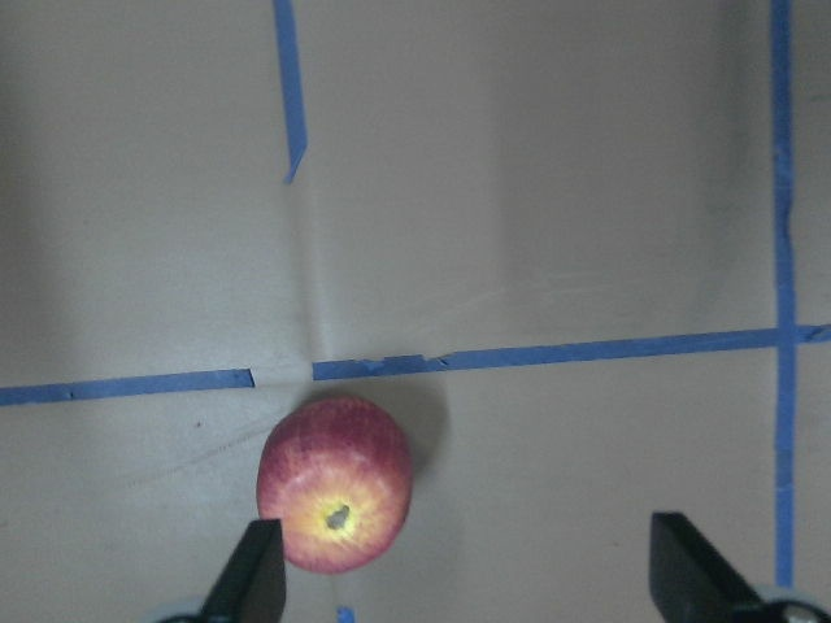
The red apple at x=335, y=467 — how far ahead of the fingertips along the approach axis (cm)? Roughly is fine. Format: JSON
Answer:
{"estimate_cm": 11}
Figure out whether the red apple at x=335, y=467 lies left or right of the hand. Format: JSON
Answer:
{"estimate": "left"}
